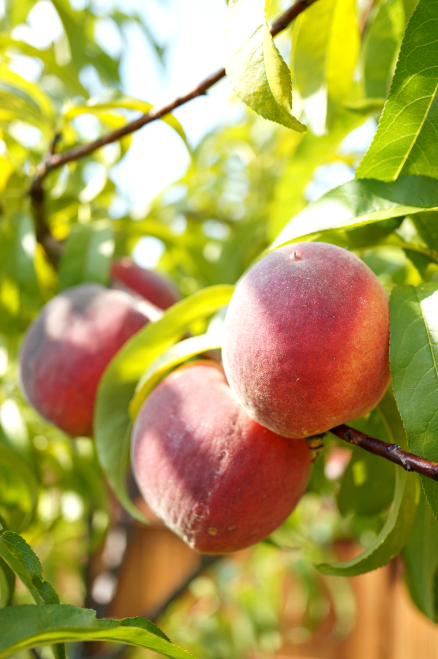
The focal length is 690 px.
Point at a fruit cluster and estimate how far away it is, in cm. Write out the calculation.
Location: (235, 406)
Edge pixels: (41, 414), (388, 351)
Size in pixels = √((388 - 41)² + (414 - 351)²) = 353 px
True size ≈ 12.8 cm
Depth = focal length × true size / size in pixels = 690 × 12.8 / 353 = 25.0 cm
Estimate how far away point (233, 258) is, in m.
0.45
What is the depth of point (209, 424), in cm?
25.5
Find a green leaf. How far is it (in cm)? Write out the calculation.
Location: (130, 378)
Edge pixels: (100, 462), (210, 287)
Size in pixels = √((210 - 100)² + (462 - 287)²) = 207 px
True size ≈ 9.1 cm
Depth = focal length × true size / size in pixels = 690 × 9.1 / 207 = 30.3 cm
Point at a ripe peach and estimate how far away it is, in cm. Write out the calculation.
Location: (307, 339)
Edge pixels: (296, 436), (318, 242)
Size in pixels = √((318 - 296)² + (436 - 242)²) = 195 px
True size ≈ 6.2 cm
Depth = focal length × true size / size in pixels = 690 × 6.2 / 195 = 21.9 cm
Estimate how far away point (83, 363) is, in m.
0.33
